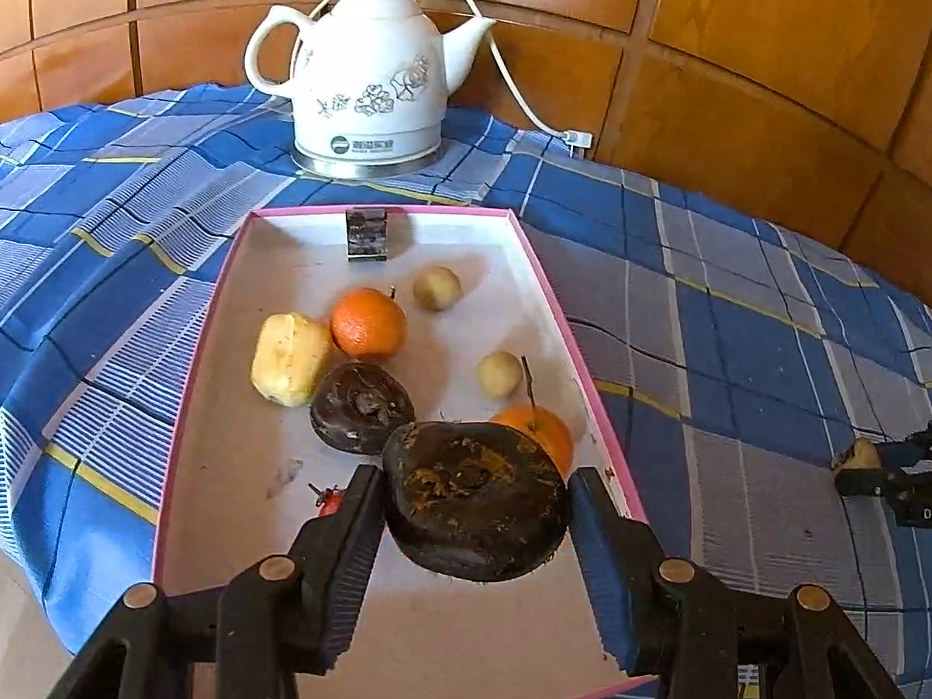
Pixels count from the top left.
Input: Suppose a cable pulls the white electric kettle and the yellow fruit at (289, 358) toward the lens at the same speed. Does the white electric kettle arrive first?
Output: no
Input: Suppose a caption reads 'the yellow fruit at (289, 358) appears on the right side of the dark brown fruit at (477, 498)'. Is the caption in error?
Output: yes
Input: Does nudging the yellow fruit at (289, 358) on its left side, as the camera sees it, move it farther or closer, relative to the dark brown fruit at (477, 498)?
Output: closer
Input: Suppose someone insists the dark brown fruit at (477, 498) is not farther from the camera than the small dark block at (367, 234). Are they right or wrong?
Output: right
